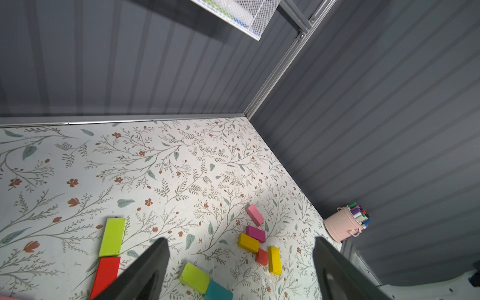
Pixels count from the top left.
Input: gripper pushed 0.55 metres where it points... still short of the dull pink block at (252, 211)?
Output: No
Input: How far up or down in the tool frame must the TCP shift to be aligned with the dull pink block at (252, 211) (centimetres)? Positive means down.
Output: +30.7
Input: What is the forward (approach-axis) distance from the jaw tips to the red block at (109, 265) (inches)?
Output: 4.2
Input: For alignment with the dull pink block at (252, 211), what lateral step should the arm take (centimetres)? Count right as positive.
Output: +3.9
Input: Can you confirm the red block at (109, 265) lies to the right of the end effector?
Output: No
